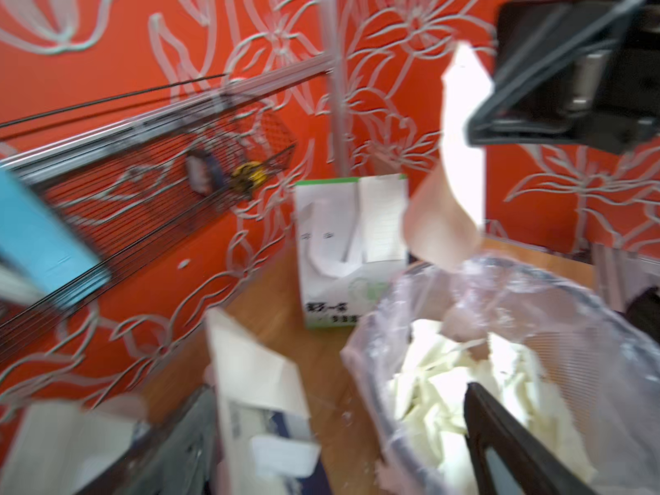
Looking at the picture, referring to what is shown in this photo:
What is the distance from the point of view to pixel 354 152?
0.921 metres

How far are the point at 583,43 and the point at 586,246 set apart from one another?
0.778 meters

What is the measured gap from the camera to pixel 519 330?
30.7 cm

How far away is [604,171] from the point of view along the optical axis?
1.919ft

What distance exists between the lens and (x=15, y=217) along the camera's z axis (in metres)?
0.297

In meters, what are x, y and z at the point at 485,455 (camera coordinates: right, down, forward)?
(0.046, 0.057, 0.082)

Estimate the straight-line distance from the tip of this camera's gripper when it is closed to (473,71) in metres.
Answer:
0.148

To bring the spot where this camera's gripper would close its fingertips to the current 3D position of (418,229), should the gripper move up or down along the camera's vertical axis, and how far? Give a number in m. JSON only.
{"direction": "up", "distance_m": 0.058}

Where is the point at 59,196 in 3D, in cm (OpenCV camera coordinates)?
(-37.6, -6.8, 39.9)

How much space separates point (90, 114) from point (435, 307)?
1.749 feet

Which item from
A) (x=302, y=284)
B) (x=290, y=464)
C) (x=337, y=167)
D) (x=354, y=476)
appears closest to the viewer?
(x=290, y=464)

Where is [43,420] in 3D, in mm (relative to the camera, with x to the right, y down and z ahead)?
(-239, 135, 245)

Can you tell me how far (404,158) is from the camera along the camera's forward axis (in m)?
0.832

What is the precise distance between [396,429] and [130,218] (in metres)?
0.503

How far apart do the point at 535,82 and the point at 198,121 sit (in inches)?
20.61

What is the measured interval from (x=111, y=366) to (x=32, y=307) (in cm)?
27.6

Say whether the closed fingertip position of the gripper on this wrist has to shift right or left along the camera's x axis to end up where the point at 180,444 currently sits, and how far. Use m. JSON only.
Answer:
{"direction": "left", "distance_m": 0.044}

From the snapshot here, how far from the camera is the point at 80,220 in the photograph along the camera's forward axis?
1.395 feet

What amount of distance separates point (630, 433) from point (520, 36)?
0.288m

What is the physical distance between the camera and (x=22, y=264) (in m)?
0.298

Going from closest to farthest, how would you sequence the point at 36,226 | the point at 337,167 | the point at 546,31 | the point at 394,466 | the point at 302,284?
1. the point at 546,31
2. the point at 394,466
3. the point at 36,226
4. the point at 302,284
5. the point at 337,167

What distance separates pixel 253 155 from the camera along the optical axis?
0.653 m

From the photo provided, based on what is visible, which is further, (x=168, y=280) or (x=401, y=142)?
(x=401, y=142)

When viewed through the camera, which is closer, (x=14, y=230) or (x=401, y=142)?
(x=14, y=230)

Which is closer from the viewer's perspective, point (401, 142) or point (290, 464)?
point (290, 464)

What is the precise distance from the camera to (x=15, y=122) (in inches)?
12.41

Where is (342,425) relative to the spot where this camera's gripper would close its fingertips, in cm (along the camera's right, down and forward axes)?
(1.8, 21.9, 35.6)
